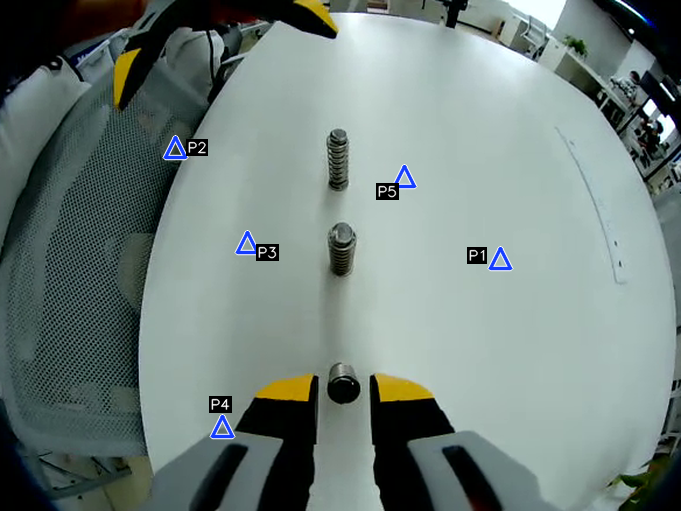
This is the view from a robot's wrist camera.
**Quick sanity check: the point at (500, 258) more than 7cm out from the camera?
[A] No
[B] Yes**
B

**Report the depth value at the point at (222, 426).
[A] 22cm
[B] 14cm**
B

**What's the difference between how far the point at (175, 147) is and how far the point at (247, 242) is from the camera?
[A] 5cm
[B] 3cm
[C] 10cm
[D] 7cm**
A

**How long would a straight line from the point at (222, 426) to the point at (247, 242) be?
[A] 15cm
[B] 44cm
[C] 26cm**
A

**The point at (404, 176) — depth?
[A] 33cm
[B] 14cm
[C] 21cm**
C

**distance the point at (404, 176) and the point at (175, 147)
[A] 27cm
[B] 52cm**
A

